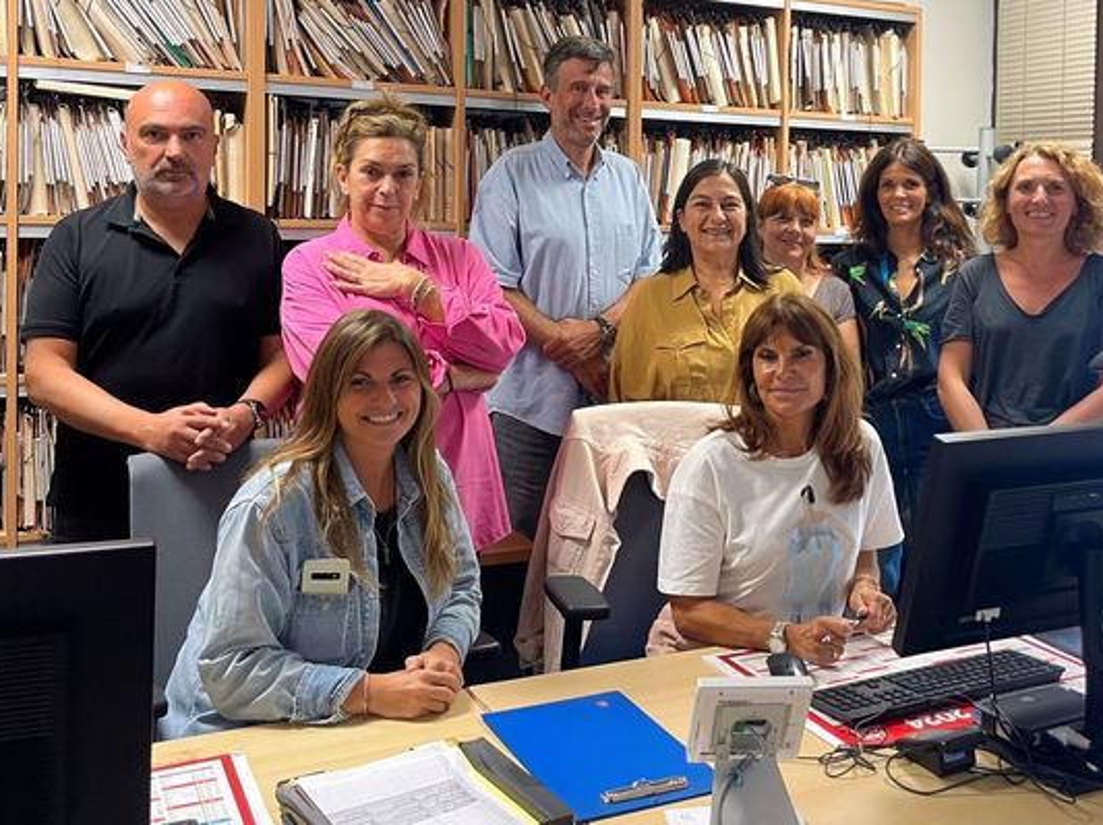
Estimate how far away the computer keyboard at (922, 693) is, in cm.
181.7
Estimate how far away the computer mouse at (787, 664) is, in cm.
175.5
